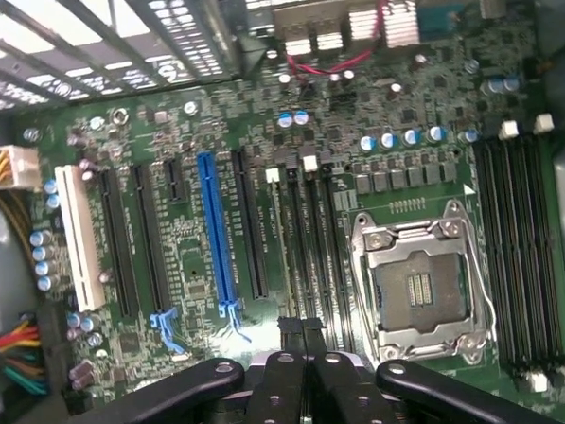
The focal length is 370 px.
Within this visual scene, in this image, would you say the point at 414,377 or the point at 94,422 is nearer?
the point at 94,422

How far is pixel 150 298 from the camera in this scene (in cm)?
23.3

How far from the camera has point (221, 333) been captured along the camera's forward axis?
232 mm

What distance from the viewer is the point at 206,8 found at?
14.3 cm

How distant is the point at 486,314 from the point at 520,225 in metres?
0.058

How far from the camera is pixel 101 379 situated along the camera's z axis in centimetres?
23.5

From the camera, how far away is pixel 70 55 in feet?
0.547

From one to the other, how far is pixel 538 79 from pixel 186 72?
0.685 ft

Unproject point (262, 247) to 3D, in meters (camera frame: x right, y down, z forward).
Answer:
(-0.012, 0.022, 0.228)

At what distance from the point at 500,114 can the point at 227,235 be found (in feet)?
0.595

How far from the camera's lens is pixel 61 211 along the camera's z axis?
22.9cm

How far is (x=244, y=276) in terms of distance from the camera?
0.231m

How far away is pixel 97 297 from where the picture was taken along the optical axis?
0.737ft

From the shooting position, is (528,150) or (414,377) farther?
(528,150)

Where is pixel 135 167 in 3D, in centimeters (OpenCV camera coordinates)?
(-8.7, -2.6, 22.0)

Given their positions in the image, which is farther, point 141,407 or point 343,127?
point 343,127

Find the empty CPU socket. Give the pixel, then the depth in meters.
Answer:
(422,294), 0.226 meters

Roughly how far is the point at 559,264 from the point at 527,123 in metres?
0.091
